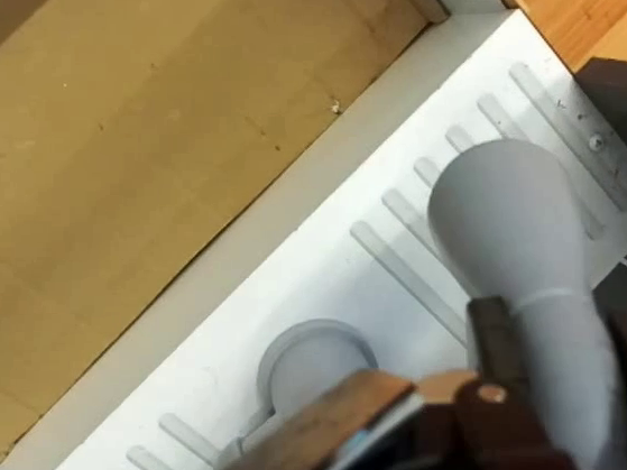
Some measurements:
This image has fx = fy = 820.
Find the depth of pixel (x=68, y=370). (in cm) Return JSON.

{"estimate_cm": 44.5}

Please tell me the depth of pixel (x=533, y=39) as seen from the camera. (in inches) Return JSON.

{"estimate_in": 13.2}

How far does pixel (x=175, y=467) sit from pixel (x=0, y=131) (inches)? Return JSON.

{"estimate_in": 7.0}

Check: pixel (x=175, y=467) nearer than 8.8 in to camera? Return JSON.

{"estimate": false}

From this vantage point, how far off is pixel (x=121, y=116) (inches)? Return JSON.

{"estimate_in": 16.4}

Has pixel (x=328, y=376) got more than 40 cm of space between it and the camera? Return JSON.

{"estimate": false}

